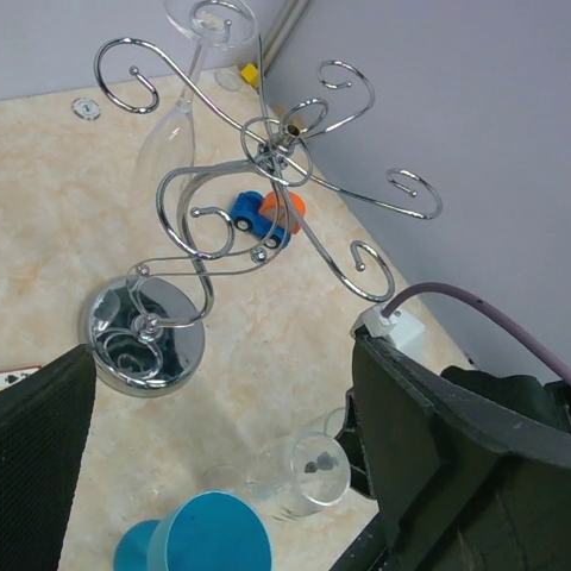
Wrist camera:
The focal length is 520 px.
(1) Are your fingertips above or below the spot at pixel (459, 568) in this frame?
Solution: In the frame, the fingertips are above the spot at pixel (459, 568).
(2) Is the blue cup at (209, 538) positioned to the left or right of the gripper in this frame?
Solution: Left, judging by the image.
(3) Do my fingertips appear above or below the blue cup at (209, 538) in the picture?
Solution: In the picture, the fingertips are above the blue cup at (209, 538).
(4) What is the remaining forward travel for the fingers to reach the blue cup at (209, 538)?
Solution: Something like 2.6 cm.
